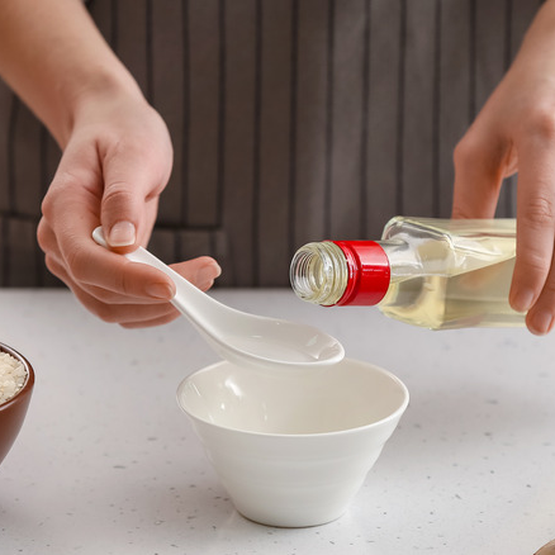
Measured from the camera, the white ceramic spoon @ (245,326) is 30.7 inches away.
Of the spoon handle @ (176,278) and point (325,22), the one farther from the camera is point (325,22).
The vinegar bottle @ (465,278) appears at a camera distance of 32.7 inches.
